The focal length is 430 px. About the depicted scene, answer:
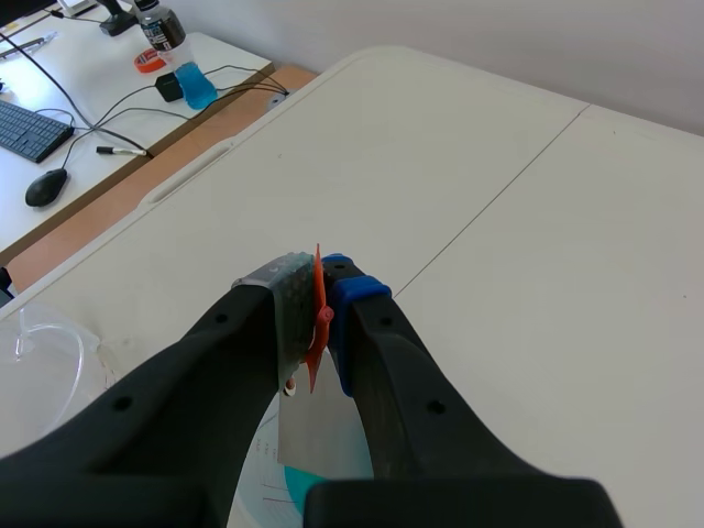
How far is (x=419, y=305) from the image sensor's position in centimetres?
30.1

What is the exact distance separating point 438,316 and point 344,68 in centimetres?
33.5

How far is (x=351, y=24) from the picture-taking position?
747mm

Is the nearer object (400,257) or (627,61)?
(400,257)

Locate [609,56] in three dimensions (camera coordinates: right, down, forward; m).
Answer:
(0.283, -0.231, 0.478)

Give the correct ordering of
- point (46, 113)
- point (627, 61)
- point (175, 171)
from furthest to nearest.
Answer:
point (46, 113)
point (175, 171)
point (627, 61)

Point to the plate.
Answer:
(309, 432)

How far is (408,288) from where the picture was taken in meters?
0.311

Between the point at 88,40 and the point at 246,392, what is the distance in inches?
63.96

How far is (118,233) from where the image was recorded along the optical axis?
1.344 ft

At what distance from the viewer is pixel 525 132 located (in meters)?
0.372

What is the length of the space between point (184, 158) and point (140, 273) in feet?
1.772

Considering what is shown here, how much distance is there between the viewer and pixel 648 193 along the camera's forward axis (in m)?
0.309

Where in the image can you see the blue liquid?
[299,484]

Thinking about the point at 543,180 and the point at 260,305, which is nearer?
the point at 260,305

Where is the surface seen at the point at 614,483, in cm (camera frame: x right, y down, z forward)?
(13.1, 11.4, 21.7)

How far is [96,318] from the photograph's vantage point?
0.356 meters

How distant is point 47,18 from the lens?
150.6cm

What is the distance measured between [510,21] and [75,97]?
1.083m
